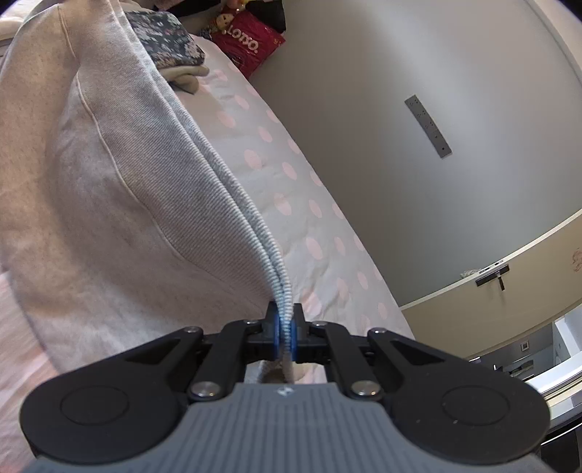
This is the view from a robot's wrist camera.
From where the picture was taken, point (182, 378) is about 6.5 cm away.
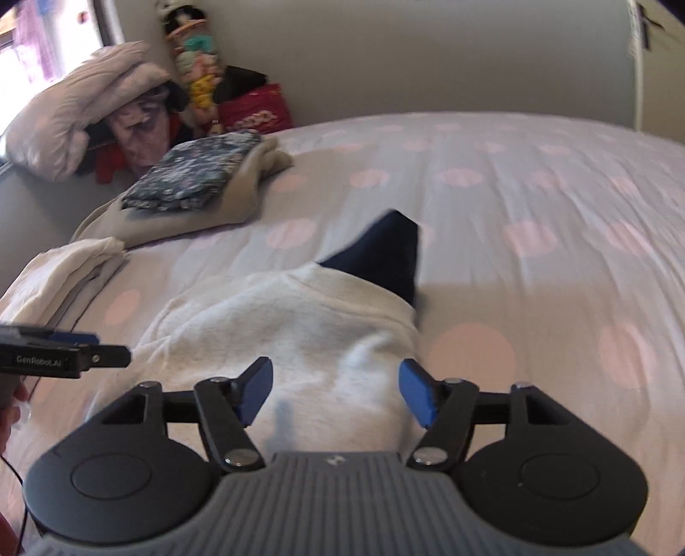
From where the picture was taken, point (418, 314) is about 27.4 cm away.
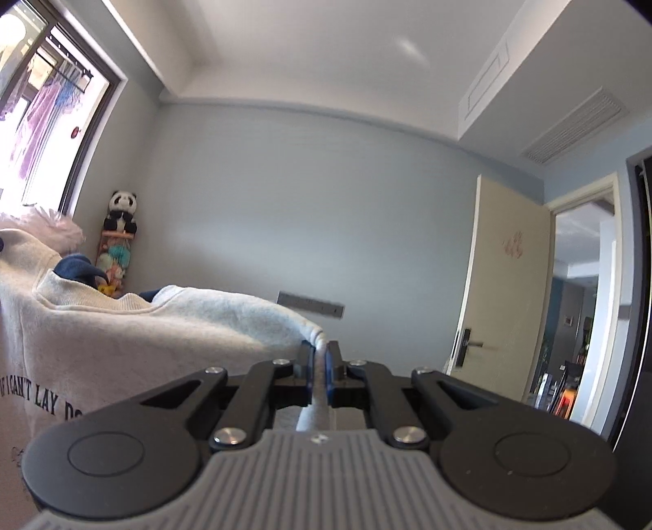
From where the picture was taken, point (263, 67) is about 199.9 cm away.
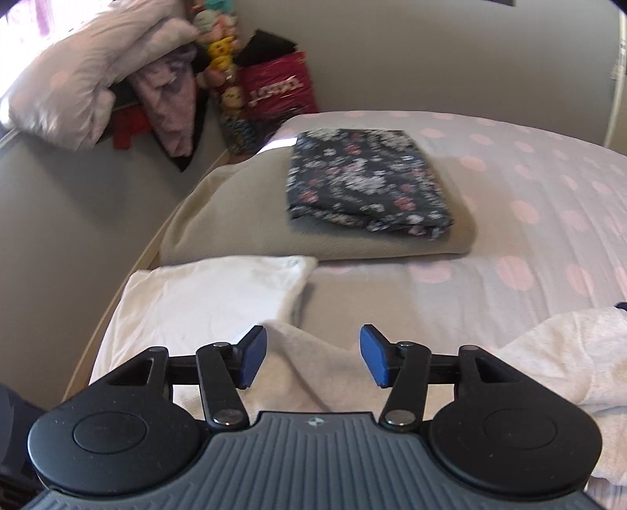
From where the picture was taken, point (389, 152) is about 50.7 cm away.
